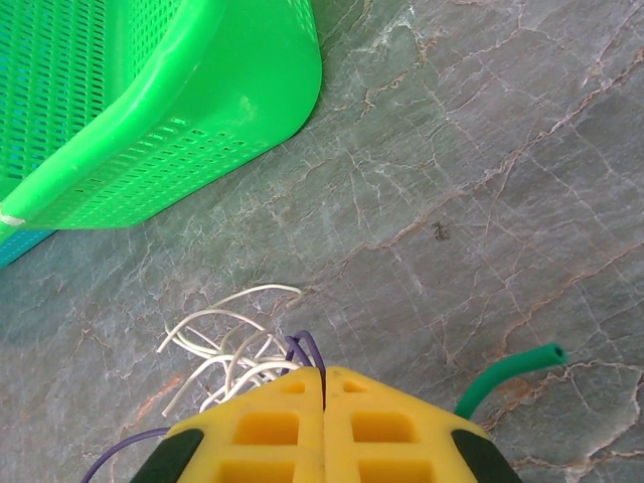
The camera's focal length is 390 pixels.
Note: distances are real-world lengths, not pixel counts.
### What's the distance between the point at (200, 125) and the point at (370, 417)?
135 millimetres.

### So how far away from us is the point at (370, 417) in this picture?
70 millimetres.

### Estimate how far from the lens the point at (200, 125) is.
162 millimetres.

